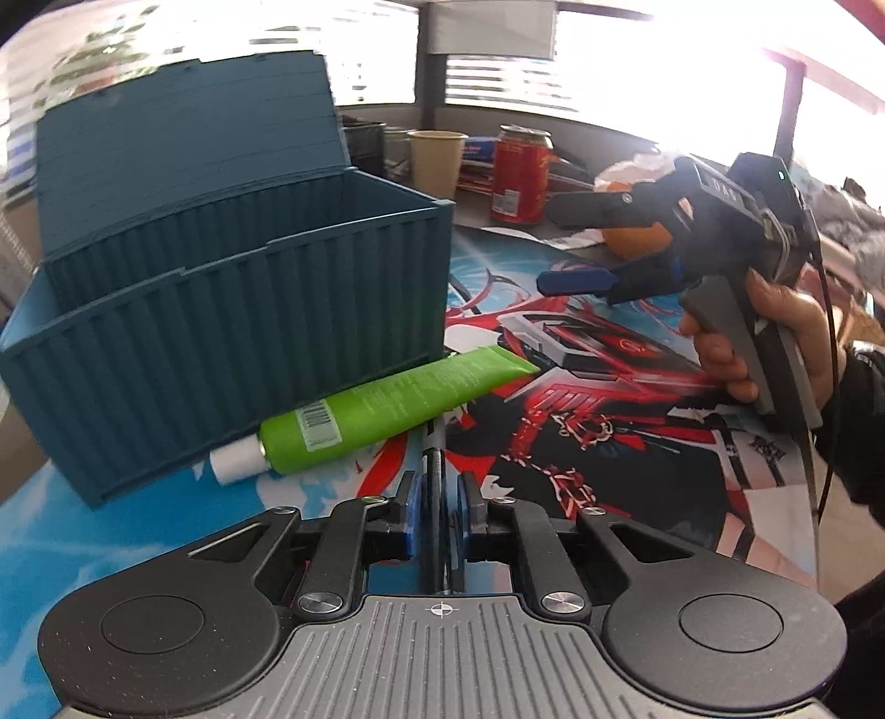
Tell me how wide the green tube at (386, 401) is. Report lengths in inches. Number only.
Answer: 1.1
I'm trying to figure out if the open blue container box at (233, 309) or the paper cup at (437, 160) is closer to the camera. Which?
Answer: open blue container box
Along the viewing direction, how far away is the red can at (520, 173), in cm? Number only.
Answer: 42.2
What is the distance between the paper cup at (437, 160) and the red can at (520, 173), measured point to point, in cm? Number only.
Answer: 12.6
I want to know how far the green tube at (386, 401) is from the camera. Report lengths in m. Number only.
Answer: 0.190
